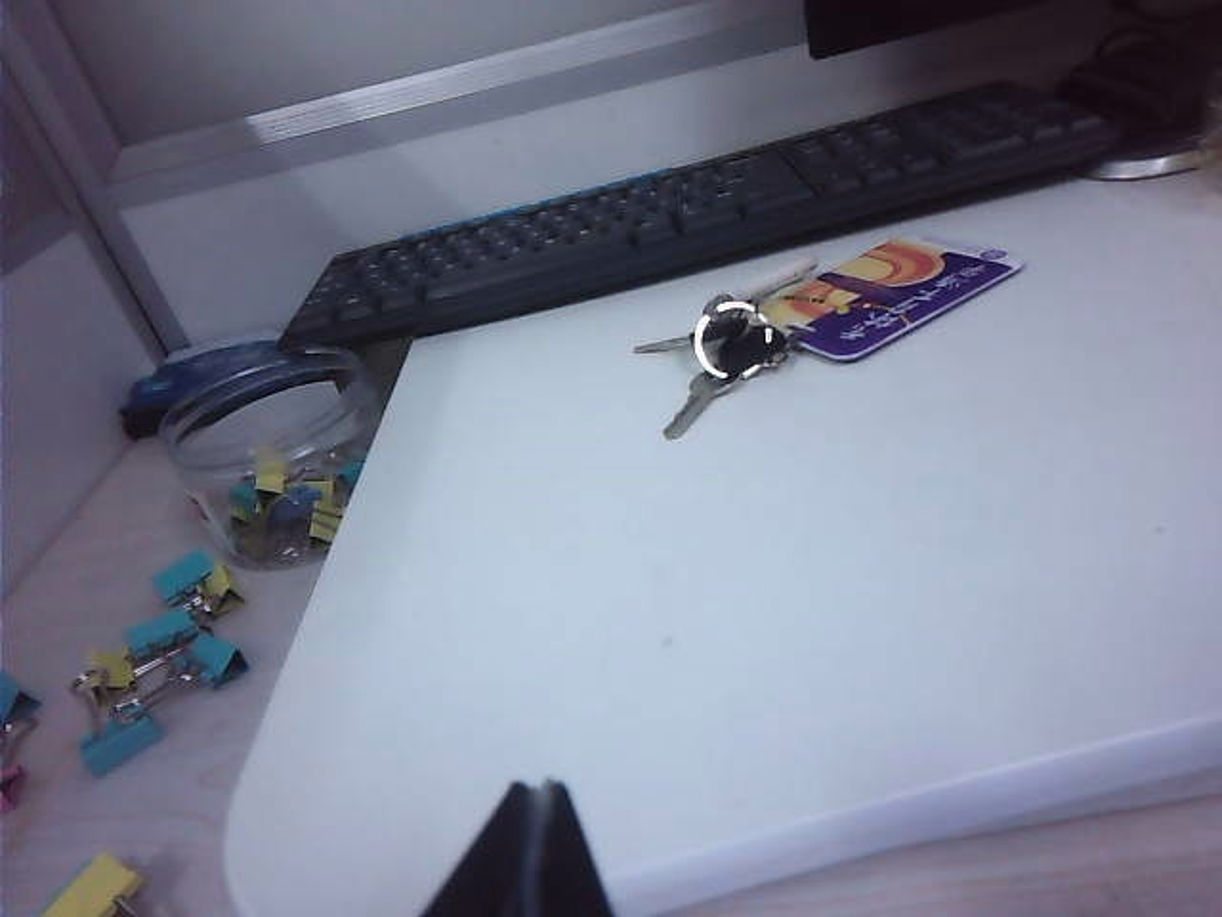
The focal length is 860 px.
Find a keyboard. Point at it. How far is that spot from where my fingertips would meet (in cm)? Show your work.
Where the fingertips would meet: pixel (542, 808), depth ≈ 9.5 cm
Keyboard: pixel (669, 222), depth ≈ 45.5 cm
Ahead = object depth − fingertip depth = 45.5 − 9.5 = 36.0 cm
Right of the fingertips ≈ 3.1 cm
Down from the fingertips ≈ -16.3 cm
Straight-line distance = √(ahead² + right² + down²) = √(36.0² + 3.1² + (-16.3)²) = 39.6 cm
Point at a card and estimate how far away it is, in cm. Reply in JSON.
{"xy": [898, 298], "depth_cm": 36.9}
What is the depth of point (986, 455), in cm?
27.8
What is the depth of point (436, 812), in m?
0.210
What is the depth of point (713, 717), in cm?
21.6
